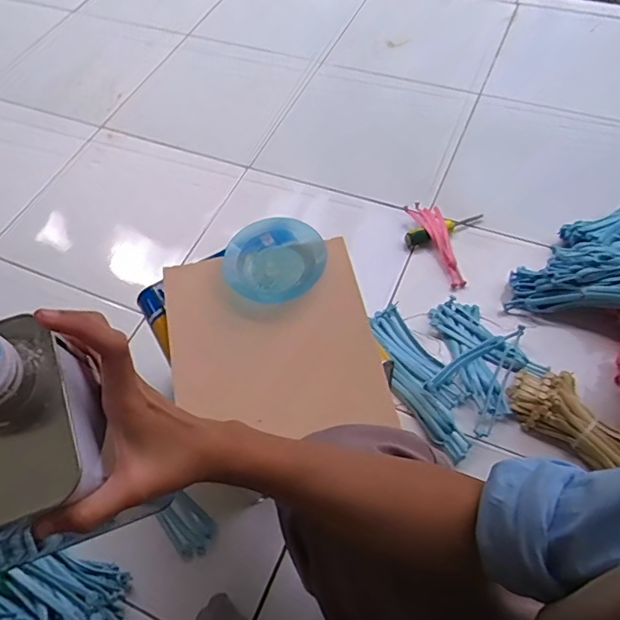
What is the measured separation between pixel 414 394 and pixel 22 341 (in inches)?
23.86

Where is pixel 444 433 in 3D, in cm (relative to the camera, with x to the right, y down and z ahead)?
(19.6, 18.1, 76.3)

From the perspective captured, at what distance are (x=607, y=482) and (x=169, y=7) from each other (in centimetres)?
186.2

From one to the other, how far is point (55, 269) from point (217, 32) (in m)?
0.930

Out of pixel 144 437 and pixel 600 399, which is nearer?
pixel 144 437

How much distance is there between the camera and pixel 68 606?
65.2 centimetres

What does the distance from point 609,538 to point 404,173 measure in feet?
4.196

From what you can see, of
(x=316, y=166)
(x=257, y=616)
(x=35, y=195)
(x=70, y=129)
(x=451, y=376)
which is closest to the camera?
(x=257, y=616)

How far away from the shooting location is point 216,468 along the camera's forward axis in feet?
1.076

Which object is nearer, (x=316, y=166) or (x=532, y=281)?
(x=532, y=281)

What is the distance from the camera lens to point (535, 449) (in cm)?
75.1

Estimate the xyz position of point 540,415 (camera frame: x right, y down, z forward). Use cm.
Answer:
(32.6, 14.9, 74.0)

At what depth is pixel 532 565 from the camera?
30.5cm

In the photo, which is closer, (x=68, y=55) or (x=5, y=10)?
(x=68, y=55)

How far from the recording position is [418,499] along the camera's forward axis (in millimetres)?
362

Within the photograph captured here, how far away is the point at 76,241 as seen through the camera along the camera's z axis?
4.711ft

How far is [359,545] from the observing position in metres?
0.363

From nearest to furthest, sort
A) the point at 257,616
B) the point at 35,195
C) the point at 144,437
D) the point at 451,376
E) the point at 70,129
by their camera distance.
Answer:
the point at 144,437, the point at 257,616, the point at 451,376, the point at 70,129, the point at 35,195

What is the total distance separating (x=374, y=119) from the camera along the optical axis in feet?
4.251

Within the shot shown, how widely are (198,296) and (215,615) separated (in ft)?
1.330

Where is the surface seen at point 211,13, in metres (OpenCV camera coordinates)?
(-0.313, -0.943, 1.663)

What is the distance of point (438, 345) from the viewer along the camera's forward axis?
0.836 metres

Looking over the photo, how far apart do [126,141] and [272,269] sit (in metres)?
0.711
